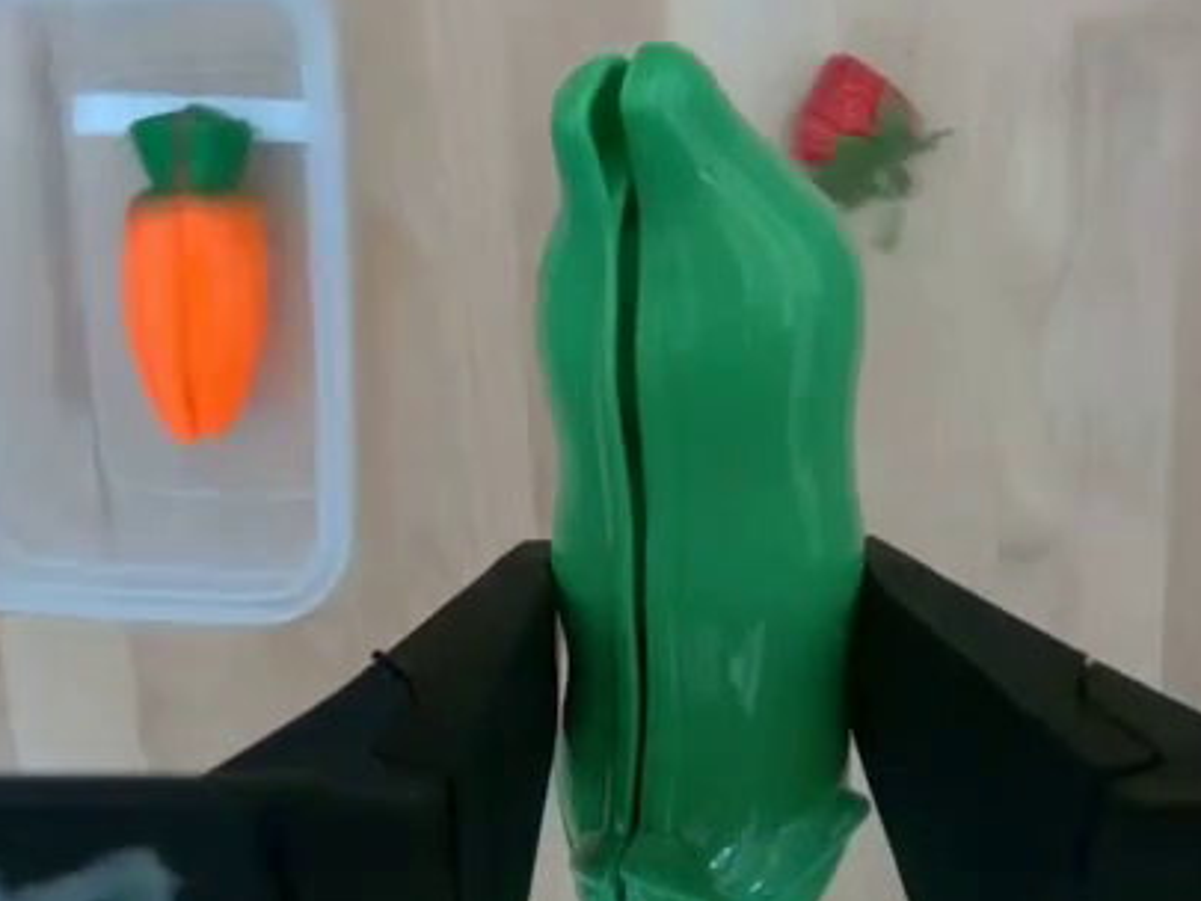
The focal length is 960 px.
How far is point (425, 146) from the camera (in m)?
0.290
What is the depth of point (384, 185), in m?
0.294
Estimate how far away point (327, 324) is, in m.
0.297
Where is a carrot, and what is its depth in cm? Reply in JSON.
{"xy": [194, 220], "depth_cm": 26.1}
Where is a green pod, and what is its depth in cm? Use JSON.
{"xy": [701, 280], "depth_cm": 8.6}
